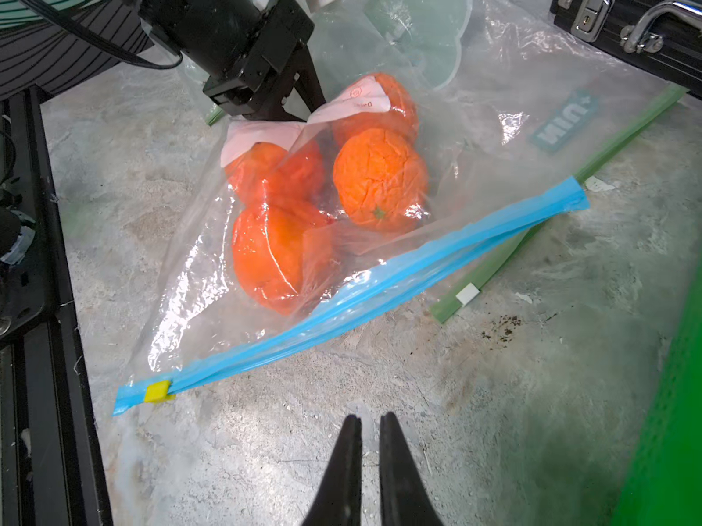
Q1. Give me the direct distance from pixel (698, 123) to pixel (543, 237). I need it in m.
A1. 0.172 m

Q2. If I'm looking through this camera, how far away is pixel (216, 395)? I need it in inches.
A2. 8.1 in

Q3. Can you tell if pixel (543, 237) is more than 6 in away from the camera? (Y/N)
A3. Y

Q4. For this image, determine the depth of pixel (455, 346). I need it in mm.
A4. 193 mm

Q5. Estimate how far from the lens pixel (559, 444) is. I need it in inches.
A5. 6.3 in

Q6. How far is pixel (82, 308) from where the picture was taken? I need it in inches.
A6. 10.2 in

